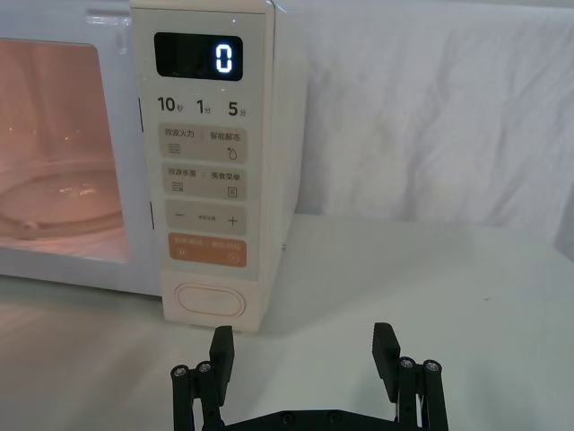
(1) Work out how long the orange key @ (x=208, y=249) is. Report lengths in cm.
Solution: 6 centimetres
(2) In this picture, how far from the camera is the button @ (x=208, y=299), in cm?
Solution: 28 centimetres
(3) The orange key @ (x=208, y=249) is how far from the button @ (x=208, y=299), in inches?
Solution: 2 inches
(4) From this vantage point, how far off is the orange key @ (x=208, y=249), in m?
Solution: 0.26 metres
